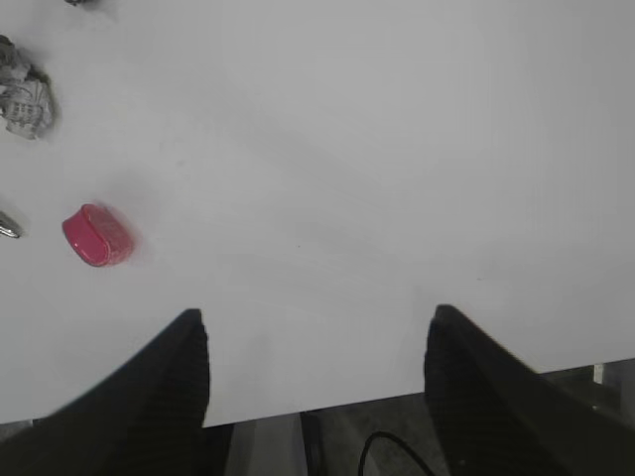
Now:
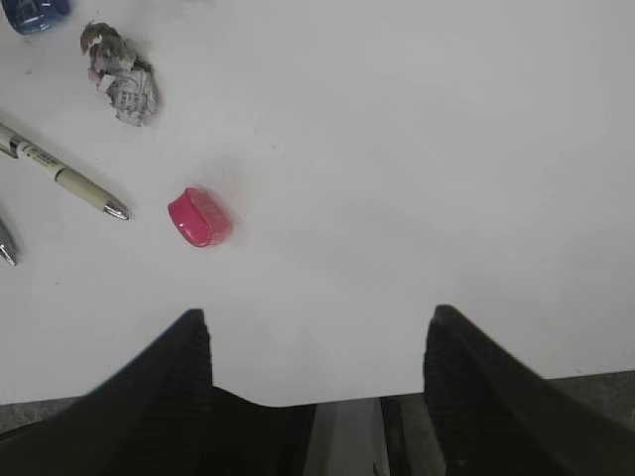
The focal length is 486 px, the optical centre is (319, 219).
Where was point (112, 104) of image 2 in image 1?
[3, 115]
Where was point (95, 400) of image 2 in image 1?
on the gripper
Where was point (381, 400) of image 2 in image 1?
[301, 415]
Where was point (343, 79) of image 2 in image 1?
[251, 99]
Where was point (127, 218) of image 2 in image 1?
[17, 236]
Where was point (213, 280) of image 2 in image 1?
[114, 300]
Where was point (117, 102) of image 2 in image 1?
[8, 113]
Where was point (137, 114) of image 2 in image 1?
[30, 126]
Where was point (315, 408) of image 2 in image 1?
[234, 426]
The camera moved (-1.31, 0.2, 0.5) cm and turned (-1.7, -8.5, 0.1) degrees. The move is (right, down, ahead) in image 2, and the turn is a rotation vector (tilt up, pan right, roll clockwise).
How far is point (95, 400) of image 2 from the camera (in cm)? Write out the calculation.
Match in image 1: it moves with the camera, so can't triangulate
Depth ≈ 7.8 cm
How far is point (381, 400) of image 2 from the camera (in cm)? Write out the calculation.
Match in image 1: (301, 415)
Lens distortion: small
Without the rotation = (301, 415) rotated by (1.7, 8.5, -0.1) degrees = (373, 399)
Disparity in x = 373 − 381 = -8 px, too small to triangulate
Depth ≈ 97.6 cm
